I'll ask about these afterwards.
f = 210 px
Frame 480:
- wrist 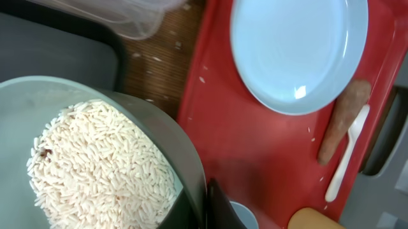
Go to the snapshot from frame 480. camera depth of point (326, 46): 10.1in
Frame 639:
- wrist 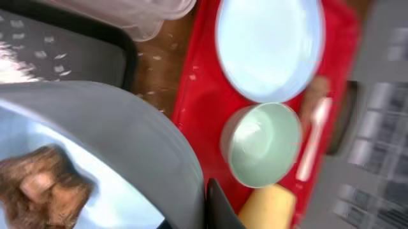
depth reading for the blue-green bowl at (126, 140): 2.5in
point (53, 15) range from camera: 7.1in
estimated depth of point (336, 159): 15.0in
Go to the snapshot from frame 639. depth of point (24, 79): 7.7in
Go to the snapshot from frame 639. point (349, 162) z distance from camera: 14.3in
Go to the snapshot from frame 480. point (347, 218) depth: 13.2in
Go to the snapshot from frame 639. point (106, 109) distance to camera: 2.8in
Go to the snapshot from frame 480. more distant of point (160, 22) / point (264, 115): point (264, 115)
